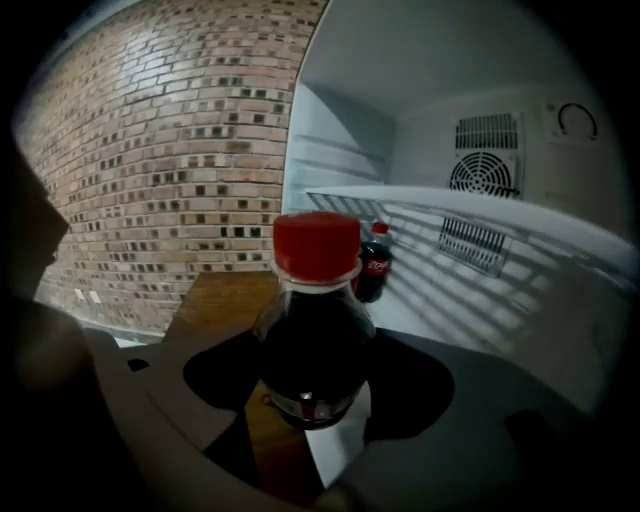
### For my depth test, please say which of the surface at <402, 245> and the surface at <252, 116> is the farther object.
The surface at <252, 116> sits farther back.

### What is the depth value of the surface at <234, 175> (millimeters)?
It's about 545 millimeters away.

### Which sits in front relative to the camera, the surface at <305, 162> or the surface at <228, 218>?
Pretty sure it's the surface at <305, 162>.

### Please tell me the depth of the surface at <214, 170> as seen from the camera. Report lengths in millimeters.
510 millimeters.

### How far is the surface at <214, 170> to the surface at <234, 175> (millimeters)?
Estimated: 90 millimeters.

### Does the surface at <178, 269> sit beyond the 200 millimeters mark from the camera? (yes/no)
yes

